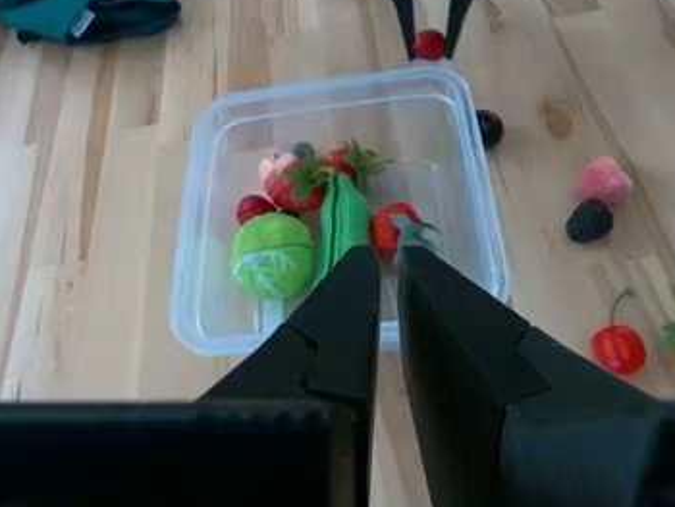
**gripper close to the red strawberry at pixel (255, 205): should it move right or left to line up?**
left

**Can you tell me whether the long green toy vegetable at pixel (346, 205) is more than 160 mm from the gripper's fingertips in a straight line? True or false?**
true

